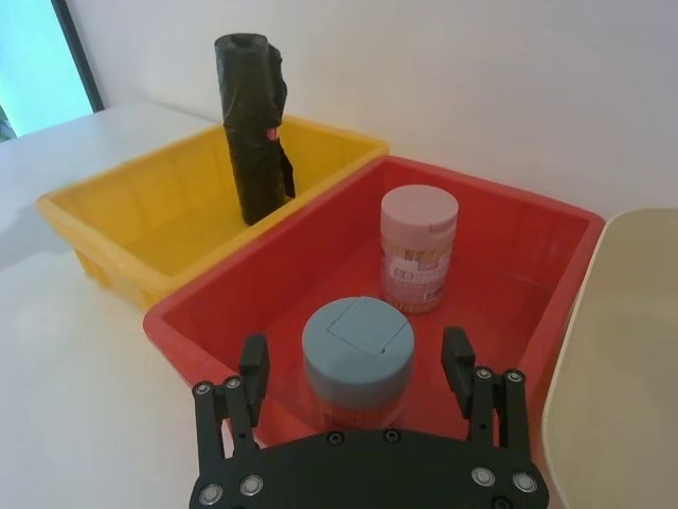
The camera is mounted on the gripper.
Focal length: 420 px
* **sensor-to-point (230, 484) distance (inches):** 4
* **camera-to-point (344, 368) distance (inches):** 7
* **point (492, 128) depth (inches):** 15
